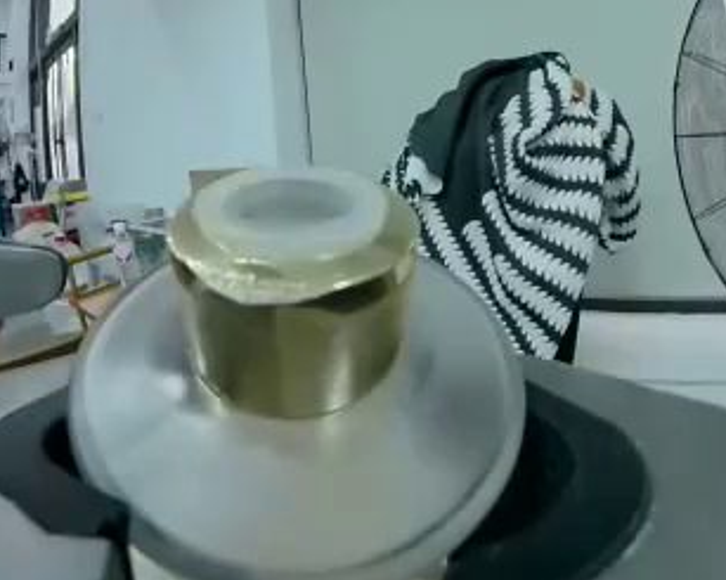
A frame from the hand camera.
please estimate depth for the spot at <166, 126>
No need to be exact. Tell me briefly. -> Depth: 1.7 meters.
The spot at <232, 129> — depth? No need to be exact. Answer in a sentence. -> The spot at <232, 129> sits about 1.5 meters away.
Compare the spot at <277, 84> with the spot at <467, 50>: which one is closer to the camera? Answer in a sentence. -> That's the spot at <467, 50>.
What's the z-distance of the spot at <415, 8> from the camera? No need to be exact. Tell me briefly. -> Somewhere near 1.1 meters.
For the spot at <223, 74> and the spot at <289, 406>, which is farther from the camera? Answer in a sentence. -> That would be the spot at <223, 74>.
